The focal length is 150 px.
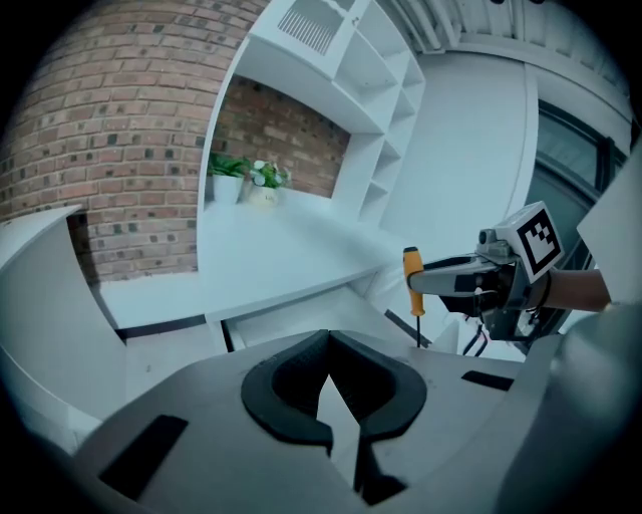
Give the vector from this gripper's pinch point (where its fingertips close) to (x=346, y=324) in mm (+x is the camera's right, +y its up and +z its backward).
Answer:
(57, -151, -317)

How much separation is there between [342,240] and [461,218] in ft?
3.242

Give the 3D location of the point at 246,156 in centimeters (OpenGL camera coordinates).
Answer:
(-35.2, 45.1, -56.6)

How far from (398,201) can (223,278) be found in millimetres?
1276

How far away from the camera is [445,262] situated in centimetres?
19.6

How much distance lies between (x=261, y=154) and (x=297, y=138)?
213 millimetres

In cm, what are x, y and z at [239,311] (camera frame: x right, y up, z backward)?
(-9.2, -6.0, -14.6)

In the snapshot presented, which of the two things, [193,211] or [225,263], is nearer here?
[225,263]

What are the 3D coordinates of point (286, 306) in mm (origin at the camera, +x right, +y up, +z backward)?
(-86, -114, -326)

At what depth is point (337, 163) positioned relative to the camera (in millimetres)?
907

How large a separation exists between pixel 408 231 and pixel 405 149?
598 millimetres

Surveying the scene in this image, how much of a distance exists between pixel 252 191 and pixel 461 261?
2.171 ft

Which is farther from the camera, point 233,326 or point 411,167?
point 411,167

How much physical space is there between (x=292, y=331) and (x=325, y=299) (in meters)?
0.125

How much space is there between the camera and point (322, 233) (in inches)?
18.35

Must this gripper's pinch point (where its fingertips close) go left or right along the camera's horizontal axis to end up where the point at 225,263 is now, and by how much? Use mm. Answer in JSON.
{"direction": "left", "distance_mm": 153}

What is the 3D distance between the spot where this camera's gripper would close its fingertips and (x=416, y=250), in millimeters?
150

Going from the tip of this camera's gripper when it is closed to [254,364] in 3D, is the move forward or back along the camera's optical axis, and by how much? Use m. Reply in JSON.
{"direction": "back", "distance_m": 0.051}

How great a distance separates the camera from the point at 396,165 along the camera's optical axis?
85.2 cm

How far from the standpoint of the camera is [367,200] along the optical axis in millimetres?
1009

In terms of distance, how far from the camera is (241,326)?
0.842 feet

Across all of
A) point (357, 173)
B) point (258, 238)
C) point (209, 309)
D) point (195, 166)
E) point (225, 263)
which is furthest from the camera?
point (357, 173)

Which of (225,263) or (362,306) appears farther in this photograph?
(362,306)

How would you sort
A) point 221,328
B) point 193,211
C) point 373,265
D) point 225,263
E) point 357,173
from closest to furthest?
point 221,328, point 225,263, point 373,265, point 193,211, point 357,173

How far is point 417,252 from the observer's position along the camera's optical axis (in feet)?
0.604

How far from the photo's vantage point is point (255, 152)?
22.88 inches

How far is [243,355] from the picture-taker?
6.6cm
